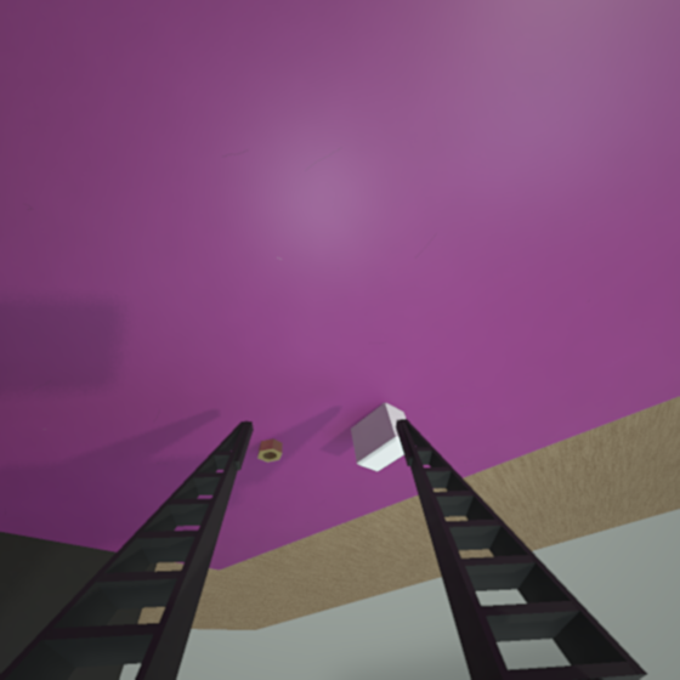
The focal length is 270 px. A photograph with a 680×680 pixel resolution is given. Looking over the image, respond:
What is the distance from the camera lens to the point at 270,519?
29.0 cm

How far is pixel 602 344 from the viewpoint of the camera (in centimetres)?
18.0

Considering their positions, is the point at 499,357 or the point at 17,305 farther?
the point at 499,357

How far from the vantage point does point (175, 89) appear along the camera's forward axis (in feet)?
0.274

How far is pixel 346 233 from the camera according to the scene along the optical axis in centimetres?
11.6

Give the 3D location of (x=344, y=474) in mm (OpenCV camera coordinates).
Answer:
(4, 123, 248)

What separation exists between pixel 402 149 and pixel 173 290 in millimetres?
112

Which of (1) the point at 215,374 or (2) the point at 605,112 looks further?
(1) the point at 215,374

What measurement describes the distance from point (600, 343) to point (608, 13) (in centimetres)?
16.6

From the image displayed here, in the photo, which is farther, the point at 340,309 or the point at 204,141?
the point at 340,309

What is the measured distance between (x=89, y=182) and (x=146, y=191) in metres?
0.018

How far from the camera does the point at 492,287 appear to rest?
5.60 inches

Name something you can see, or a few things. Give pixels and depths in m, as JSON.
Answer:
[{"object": "nut", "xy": [270, 446], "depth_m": 0.196}, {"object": "block", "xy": [378, 437], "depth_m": 0.178}]

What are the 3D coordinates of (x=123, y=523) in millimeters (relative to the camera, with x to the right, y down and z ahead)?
(-206, 175, 256)

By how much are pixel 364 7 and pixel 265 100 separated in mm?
38

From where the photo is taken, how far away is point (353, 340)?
0.502ft

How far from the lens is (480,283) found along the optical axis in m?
0.140

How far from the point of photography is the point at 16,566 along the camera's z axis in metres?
0.341
